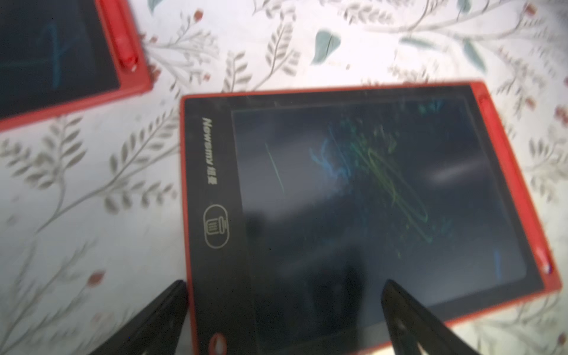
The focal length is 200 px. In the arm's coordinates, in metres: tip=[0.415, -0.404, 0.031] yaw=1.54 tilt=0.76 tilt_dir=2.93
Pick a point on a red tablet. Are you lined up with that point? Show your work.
Red tablet: pixel (353, 199)
Where the gripper would land if lowered straight down: (281, 284)
Error right in the picture: about 0.044 m
Error up in the picture: about 0.042 m
Picture right, in the arm's axes = (cos(yaw), sin(yaw)) = (cos(1.54), sin(1.54)) = (0.031, 1.000)
Picture up, in the arm's axes = (-sin(yaw), cos(yaw)) = (-1.000, 0.031)
Move = error right * picture right + error up * picture up = 0.044 * (0.031, 1.000) + 0.042 * (-1.000, 0.031) = (-0.041, 0.045) m
Target = tip + move = (0.415, -0.404) + (-0.041, 0.045) = (0.374, -0.359) m
Distance to move = sqrt((-0.041)^2 + 0.045^2) = 0.061 m
Lined up (within 0.02 m)? 0.061 >= 0.02, so no
